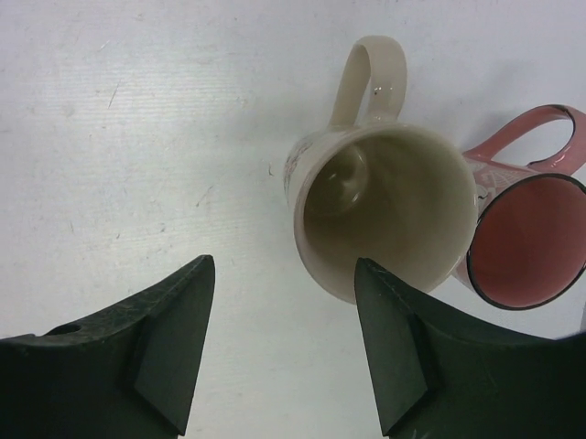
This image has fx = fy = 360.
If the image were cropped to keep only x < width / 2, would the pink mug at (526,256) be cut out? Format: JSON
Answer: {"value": "yes"}
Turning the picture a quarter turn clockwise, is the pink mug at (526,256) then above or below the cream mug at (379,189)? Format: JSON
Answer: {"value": "below"}
